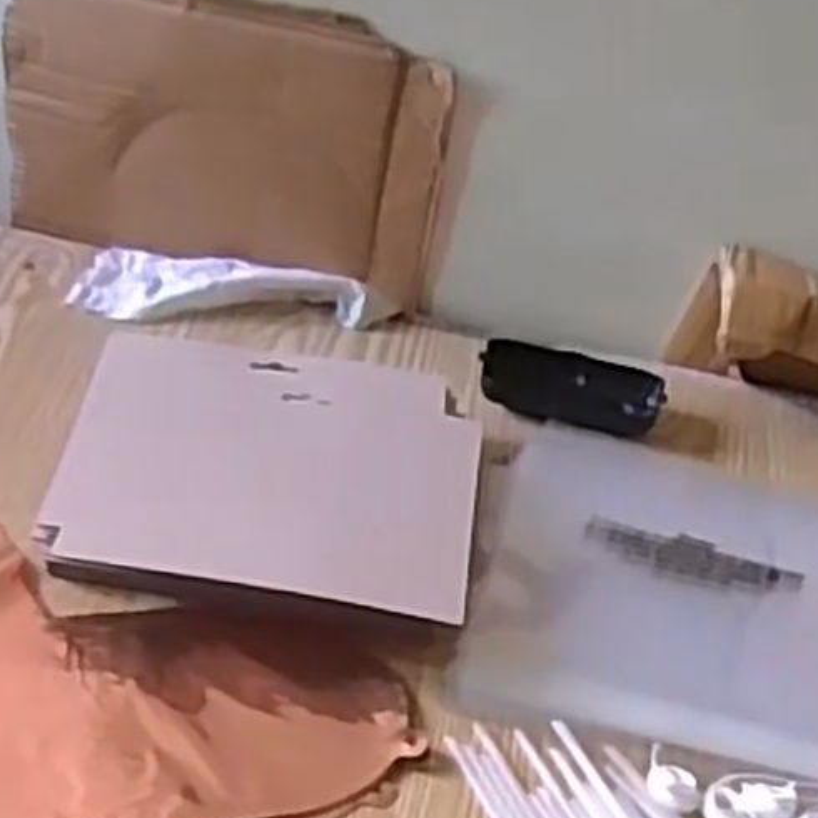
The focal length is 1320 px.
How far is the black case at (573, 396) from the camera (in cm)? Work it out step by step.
Edge pixels: (480, 370), (663, 410)
True span ≈ 11.2 cm
Span in the image = √((663 - 480)² + (410 - 370)²) = 187 px
Distance = focal length × true span / span in the image = 1320 × 11.2 / 187 = 79.1 cm
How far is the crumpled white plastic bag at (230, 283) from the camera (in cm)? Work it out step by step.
Edge pixels: (74, 281), (391, 310)
True span ≈ 20.0 cm
Span in the image = √((391 - 74)² + (310 - 281)²) = 318 px
Distance = focal length × true span / span in the image = 1320 × 20.0 / 318 = 83.0 cm
